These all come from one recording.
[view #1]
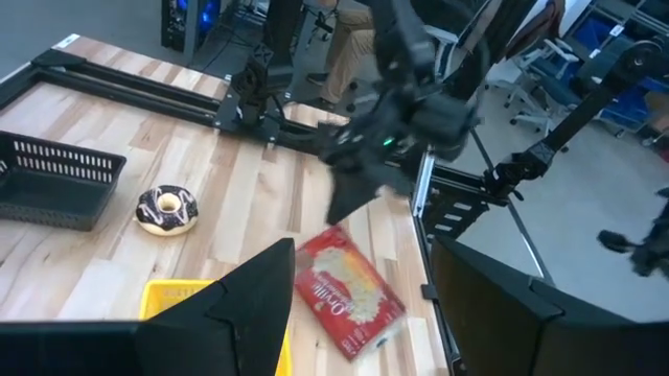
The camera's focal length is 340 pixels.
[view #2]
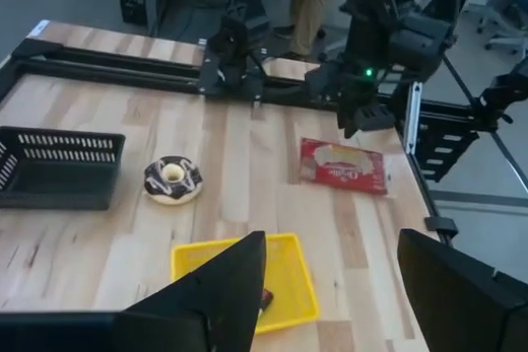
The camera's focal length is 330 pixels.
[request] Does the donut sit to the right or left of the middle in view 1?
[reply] left
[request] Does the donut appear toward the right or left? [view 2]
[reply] left
